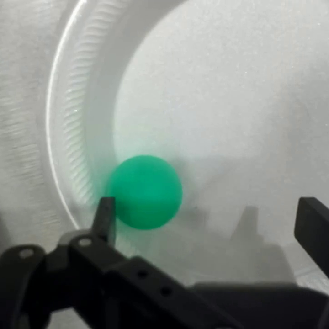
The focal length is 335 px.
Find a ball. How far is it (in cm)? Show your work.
Pixel: (145, 192)
Endpoints: (129, 158), (160, 226)
Apparent size = √((160 - 129)² + (226 - 158)²) = 75 px
True size ≈ 4.0 cm
Depth = focal length · true size / apparent size = 335 · 4.0 / 75 = 17.9 cm
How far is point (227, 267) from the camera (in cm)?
20.2
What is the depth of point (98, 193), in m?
0.19
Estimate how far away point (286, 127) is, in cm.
19.2
